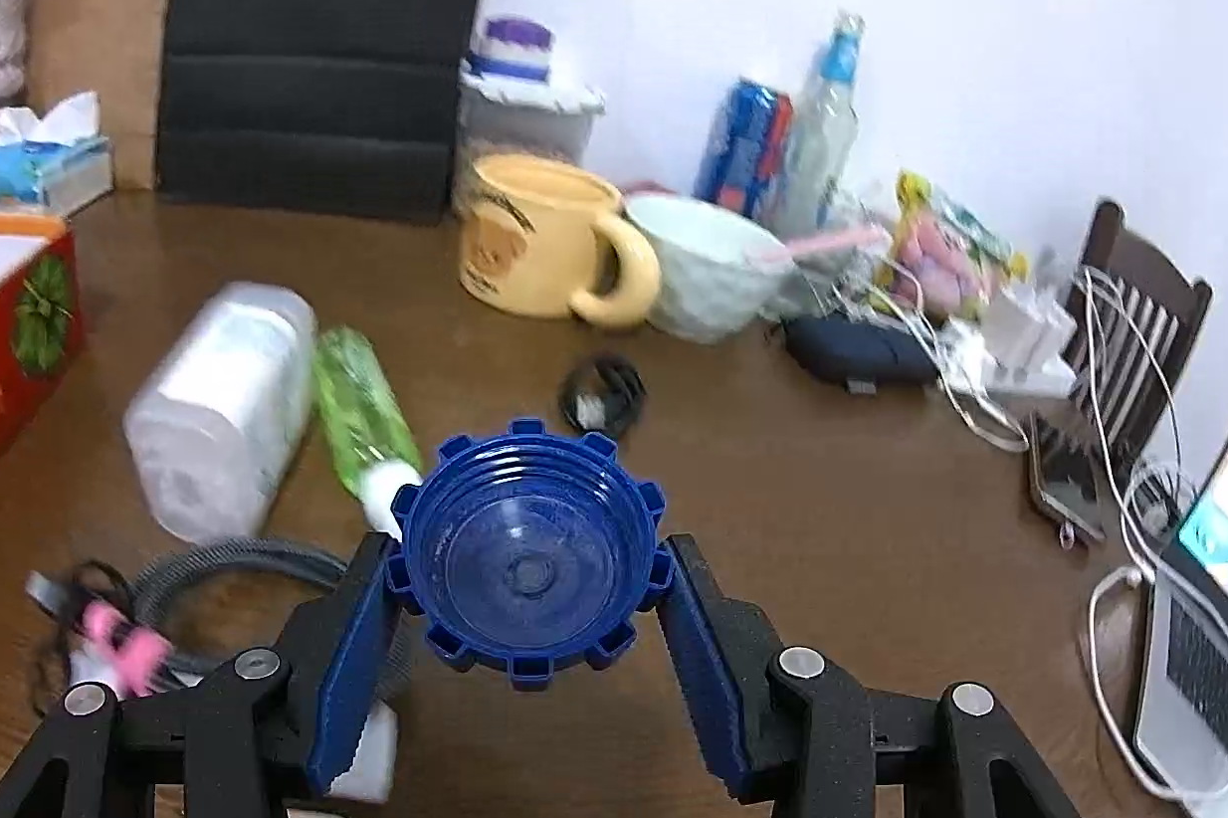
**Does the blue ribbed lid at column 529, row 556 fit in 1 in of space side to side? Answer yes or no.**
no

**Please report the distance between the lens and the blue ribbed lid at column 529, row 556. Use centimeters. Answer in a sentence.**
The z-distance from the camera to the blue ribbed lid at column 529, row 556 is 10.6 cm.

